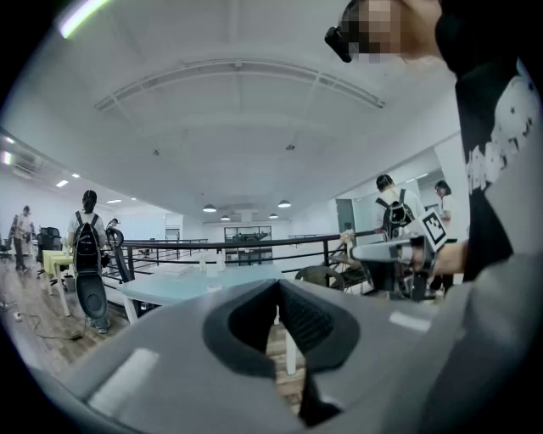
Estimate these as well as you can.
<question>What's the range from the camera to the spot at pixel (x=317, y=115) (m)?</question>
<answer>Around 2.33 m.</answer>
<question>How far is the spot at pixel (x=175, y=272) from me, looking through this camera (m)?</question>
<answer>Around 0.92 m.</answer>
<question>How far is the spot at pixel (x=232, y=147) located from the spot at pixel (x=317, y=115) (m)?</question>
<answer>Around 2.33 m.</answer>
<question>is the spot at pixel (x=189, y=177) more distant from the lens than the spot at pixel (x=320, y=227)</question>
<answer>Nope.</answer>
